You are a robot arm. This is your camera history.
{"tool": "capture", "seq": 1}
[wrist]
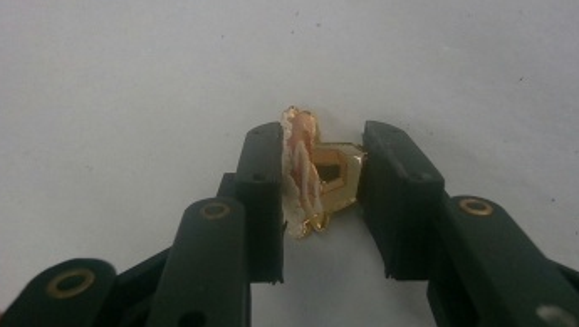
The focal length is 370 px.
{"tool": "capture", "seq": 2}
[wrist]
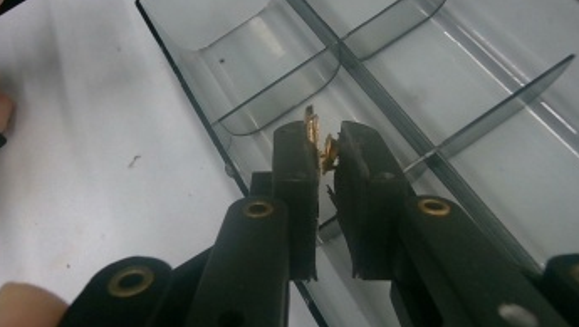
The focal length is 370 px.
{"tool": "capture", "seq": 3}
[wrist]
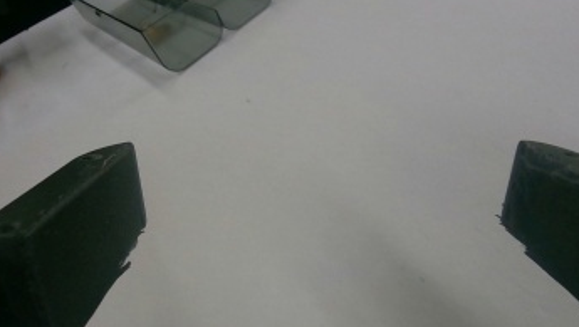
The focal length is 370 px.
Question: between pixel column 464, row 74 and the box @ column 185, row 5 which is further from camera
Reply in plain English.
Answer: The box @ column 185, row 5 is deeper.

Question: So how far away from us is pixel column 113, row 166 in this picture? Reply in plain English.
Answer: I'd estimate 7.8 cm.

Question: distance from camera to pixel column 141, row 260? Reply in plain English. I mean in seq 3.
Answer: Close to 19.2 cm.

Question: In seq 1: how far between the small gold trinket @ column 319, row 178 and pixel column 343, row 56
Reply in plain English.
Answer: Best guess: 4.8 cm.

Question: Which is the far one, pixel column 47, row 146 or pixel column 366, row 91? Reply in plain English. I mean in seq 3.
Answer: Pixel column 47, row 146 sits farther back.

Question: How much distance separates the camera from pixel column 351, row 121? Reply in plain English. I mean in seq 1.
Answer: Roughly 11.4 cm.

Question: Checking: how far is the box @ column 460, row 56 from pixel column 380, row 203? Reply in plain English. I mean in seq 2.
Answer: 11.1 cm

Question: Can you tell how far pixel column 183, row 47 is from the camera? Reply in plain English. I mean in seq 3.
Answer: It's about 28.6 cm away.

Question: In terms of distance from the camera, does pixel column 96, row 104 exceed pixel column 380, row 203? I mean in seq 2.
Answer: yes

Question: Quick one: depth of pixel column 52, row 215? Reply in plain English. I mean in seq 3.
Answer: That's 6.2 cm.

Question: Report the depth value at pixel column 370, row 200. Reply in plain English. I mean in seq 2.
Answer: It's about 7.9 cm away.

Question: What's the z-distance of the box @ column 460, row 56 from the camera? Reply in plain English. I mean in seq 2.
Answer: Around 15.6 cm.

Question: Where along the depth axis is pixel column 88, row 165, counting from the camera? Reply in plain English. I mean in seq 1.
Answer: Its depth is about 12.8 cm.

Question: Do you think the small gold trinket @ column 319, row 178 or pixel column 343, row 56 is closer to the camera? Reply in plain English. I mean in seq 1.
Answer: Should be the small gold trinket @ column 319, row 178.

